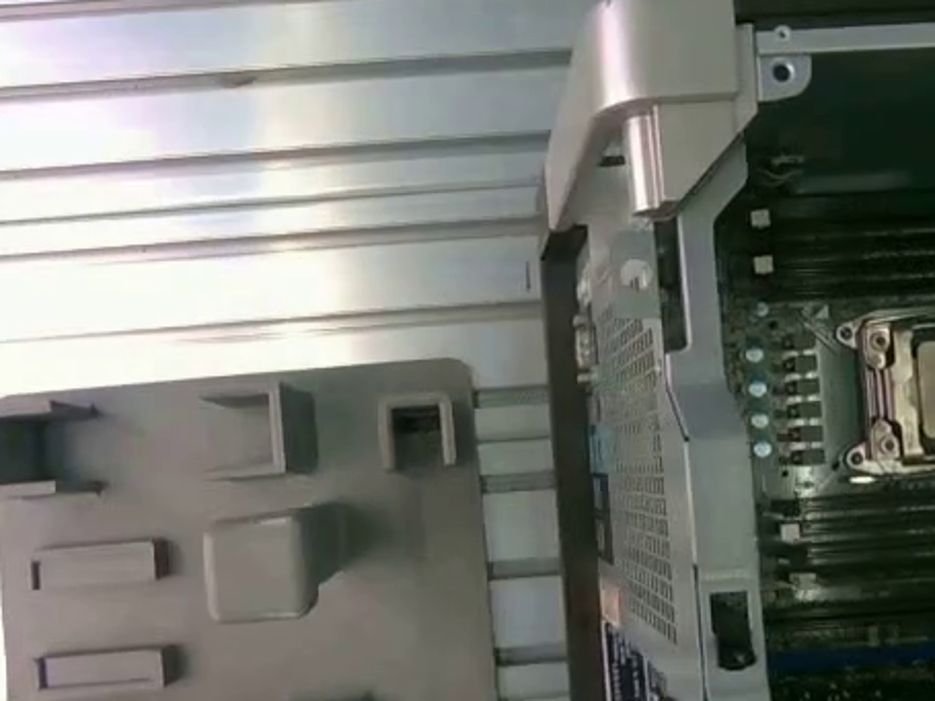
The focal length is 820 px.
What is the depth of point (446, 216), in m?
0.38
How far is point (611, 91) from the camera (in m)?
0.22
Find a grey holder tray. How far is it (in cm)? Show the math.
Location: (177, 436)
Edges: (3, 631), (488, 589)
Span in the image = √((488 - 3)² + (631 - 589)²) = 487 px
Real span ≈ 21.6 cm
Distance = focal length × real span / span in the image = 820 × 21.6 / 487 = 36.4 cm
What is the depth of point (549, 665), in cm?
37.2
